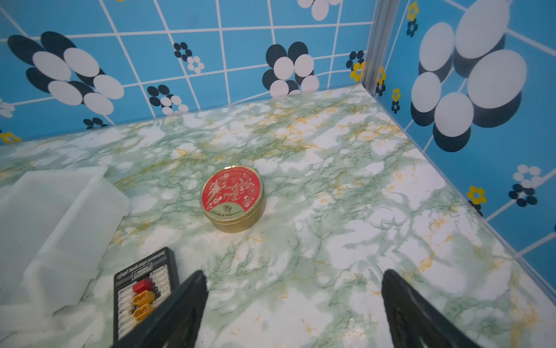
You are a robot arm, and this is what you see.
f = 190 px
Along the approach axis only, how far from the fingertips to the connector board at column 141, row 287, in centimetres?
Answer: 9.1 centimetres
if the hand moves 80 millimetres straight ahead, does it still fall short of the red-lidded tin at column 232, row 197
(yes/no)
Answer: yes
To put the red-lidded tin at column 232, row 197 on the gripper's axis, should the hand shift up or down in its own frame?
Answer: down
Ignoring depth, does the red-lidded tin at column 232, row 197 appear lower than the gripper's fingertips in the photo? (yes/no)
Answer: no
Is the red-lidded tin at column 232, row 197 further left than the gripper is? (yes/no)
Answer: yes
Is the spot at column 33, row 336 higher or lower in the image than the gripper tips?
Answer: lower
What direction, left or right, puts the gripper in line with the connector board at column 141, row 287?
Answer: left
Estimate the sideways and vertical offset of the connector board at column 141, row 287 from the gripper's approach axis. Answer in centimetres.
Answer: left by 18.1 centimetres, then down by 14.0 centimetres
